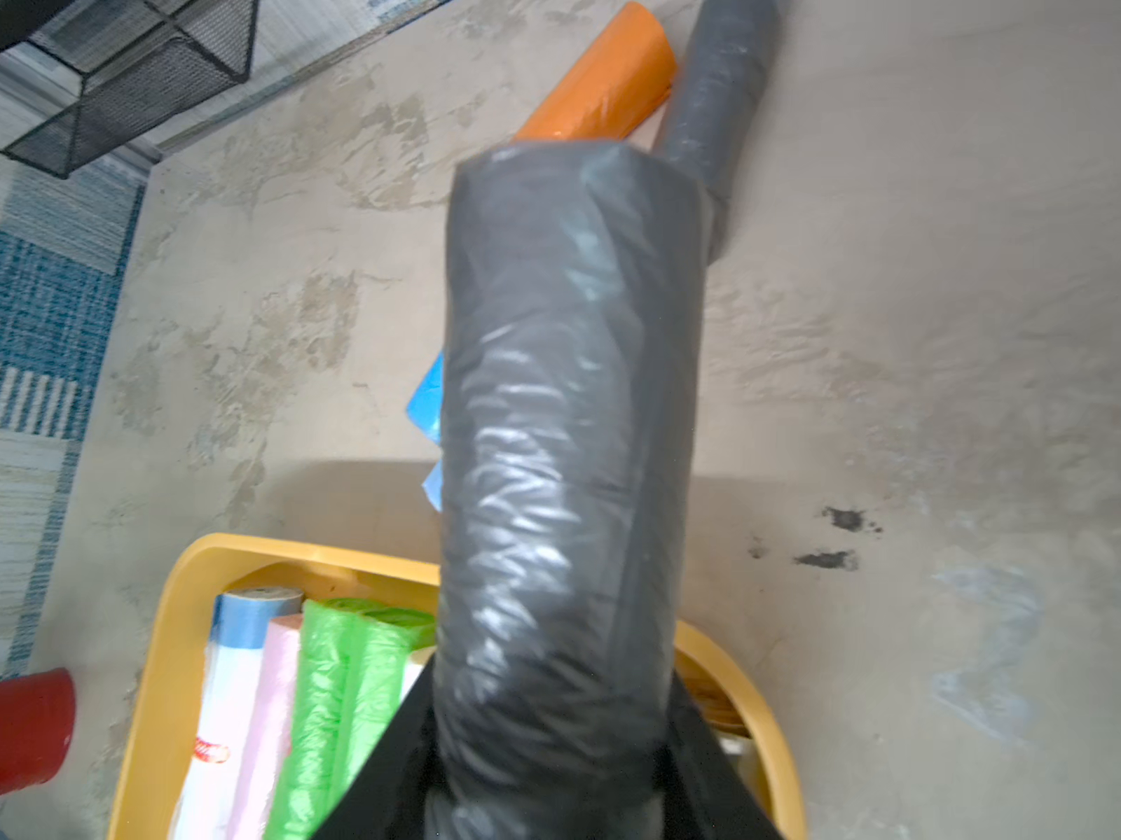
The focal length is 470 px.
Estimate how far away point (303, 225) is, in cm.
44.1
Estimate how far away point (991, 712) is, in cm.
17.3
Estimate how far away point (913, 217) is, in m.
0.219
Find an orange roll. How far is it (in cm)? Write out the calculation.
Pixel: (610, 92)
Edges: (572, 67), (639, 123)
Size in pixels = √((639 − 572)² + (123 − 67)²) = 87 px
Real size ≈ 4.9 cm
Distance from the camera = focal length × real size / size in pixels = 470 × 4.9 / 87 = 26.5 cm
